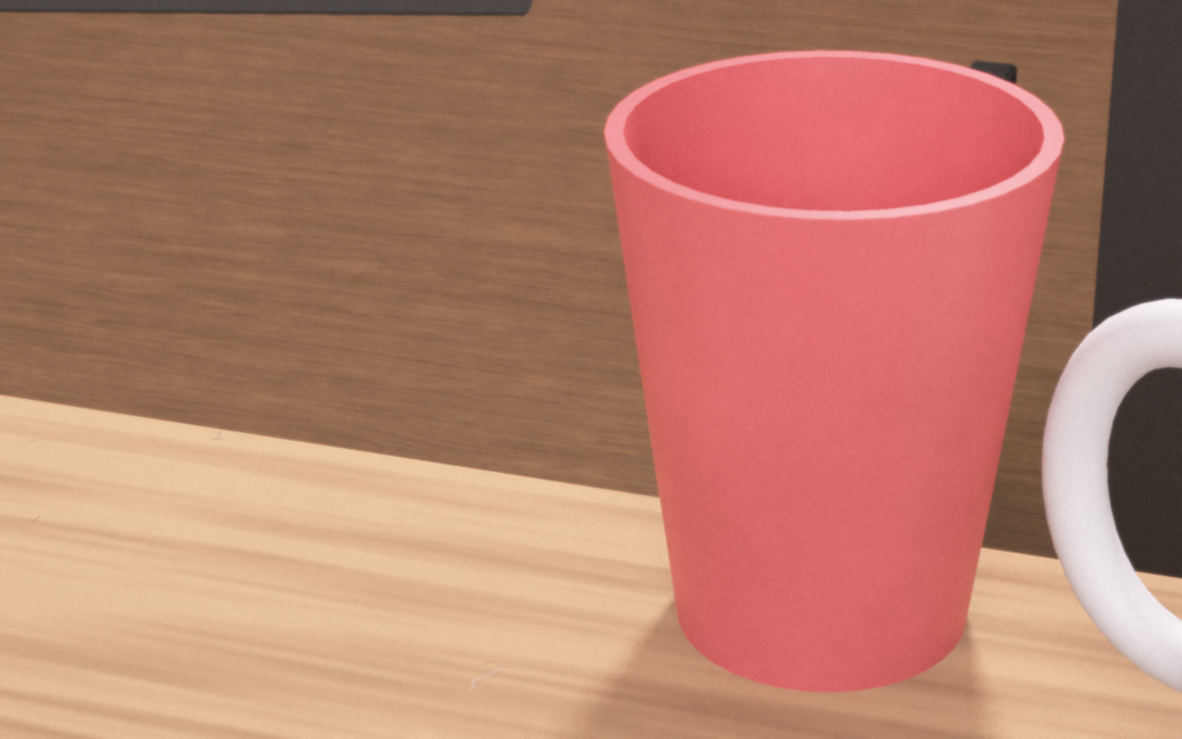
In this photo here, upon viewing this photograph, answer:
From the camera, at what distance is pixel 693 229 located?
36.9cm

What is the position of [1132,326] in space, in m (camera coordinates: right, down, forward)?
(0.080, -0.006, 0.357)

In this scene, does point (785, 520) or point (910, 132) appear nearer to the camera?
point (785, 520)

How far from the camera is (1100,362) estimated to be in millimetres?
363

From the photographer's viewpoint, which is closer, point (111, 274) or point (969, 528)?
point (969, 528)

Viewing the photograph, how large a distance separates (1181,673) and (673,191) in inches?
4.24

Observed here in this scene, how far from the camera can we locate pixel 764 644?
408 mm

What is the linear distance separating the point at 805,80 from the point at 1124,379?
90 mm

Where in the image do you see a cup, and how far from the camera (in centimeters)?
(828, 345), 37.1 centimeters

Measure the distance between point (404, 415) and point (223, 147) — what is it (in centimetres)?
73.9

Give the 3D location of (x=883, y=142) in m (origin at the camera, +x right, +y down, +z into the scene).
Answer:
(0.051, -0.040, 0.424)

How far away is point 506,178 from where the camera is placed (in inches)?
109.96

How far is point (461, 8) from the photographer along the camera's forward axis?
0.370 metres

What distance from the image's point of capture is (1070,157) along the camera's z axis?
2.811 meters

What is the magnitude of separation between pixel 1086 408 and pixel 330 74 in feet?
9.208

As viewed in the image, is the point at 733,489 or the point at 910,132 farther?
the point at 910,132

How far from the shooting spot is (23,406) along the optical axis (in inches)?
20.06

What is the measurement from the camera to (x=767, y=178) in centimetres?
42.7
